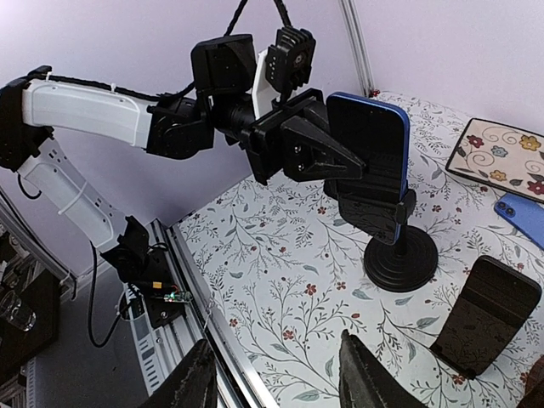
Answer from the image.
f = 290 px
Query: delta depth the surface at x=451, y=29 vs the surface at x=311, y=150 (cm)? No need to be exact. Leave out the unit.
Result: 22
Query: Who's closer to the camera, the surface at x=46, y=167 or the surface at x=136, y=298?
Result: surface at x=46, y=167
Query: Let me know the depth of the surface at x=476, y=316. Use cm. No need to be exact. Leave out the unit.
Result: 21
